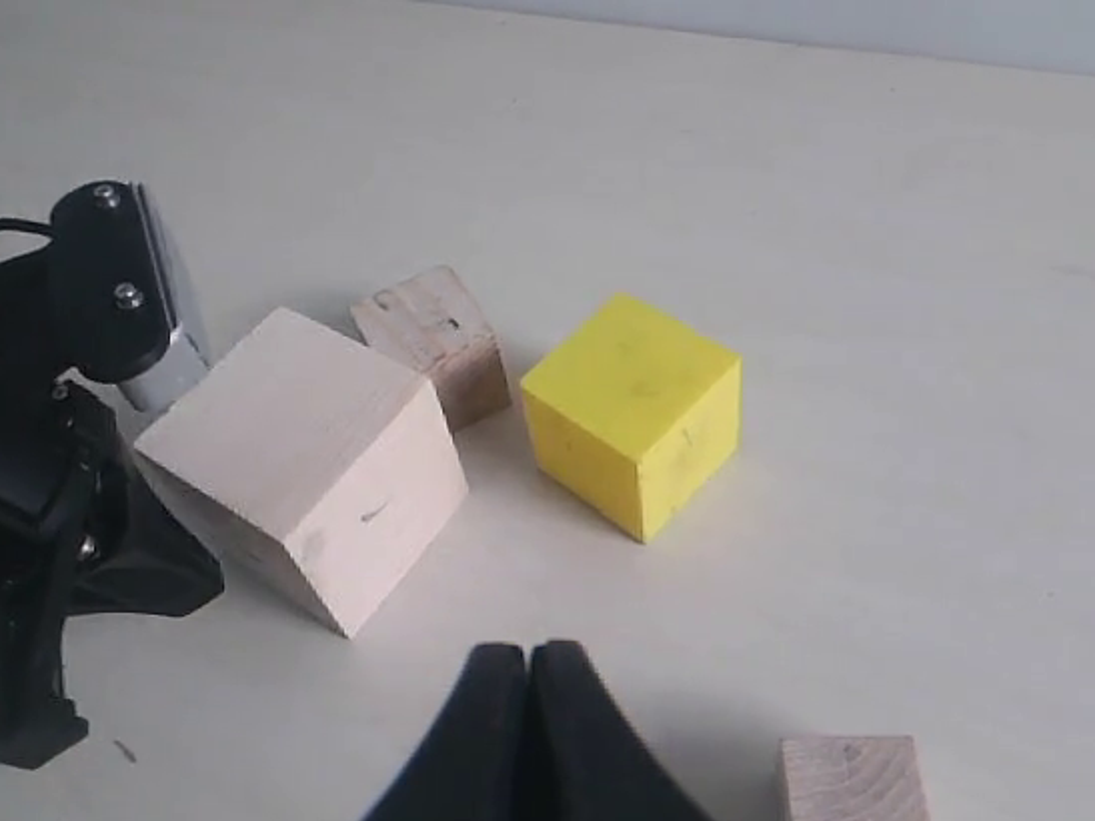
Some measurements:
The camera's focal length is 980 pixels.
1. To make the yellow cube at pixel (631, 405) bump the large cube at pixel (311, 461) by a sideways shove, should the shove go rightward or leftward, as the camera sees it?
Leftward
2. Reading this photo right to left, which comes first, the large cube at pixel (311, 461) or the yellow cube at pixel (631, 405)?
The yellow cube
